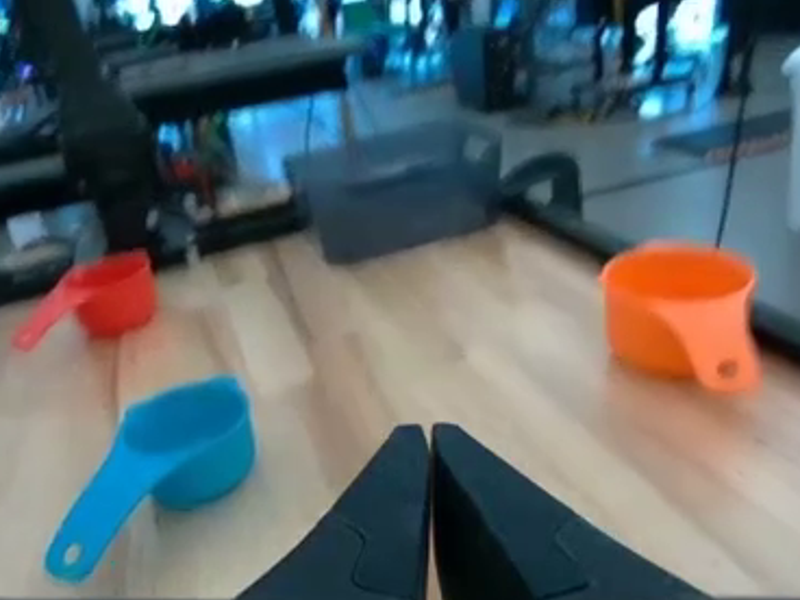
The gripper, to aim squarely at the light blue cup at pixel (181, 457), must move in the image down.
